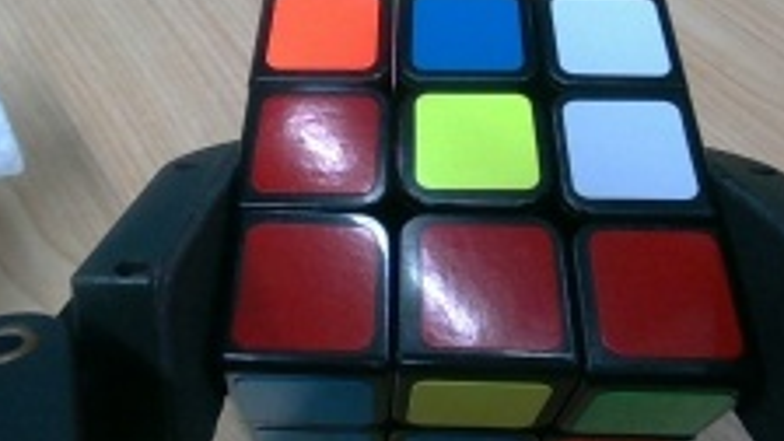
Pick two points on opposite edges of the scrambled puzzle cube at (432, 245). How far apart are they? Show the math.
Physical span ≈ 4.9 cm
Edges: (239, 245), (722, 245)
Span in the image = 722 - 239 = 483 px
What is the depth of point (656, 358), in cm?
7.0
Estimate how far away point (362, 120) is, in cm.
8.4
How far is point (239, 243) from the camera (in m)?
0.075
